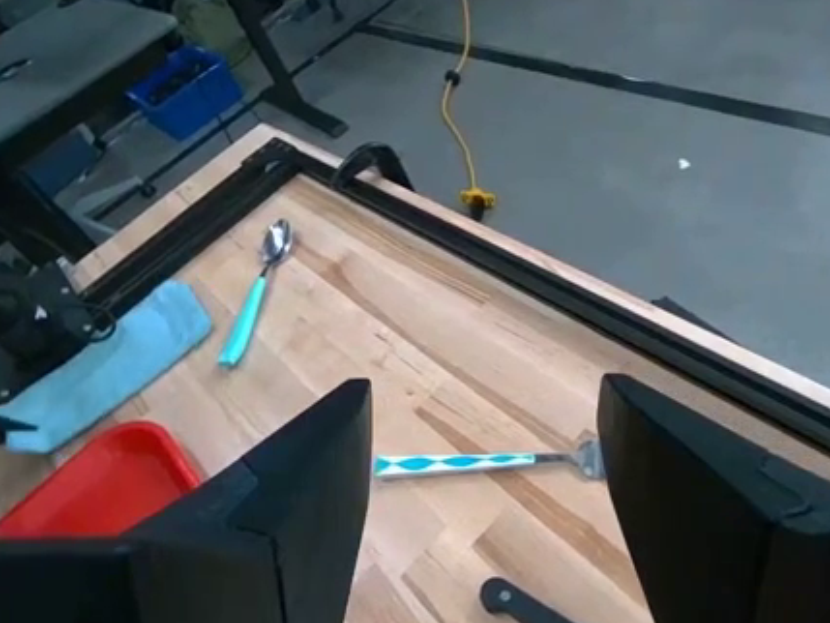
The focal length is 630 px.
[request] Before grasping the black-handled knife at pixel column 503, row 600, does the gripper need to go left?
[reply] no
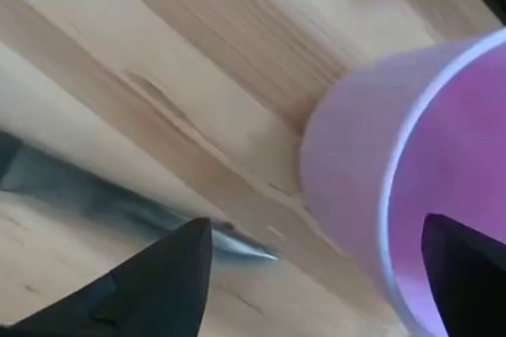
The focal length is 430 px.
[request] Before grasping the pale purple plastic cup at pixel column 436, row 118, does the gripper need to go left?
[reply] no
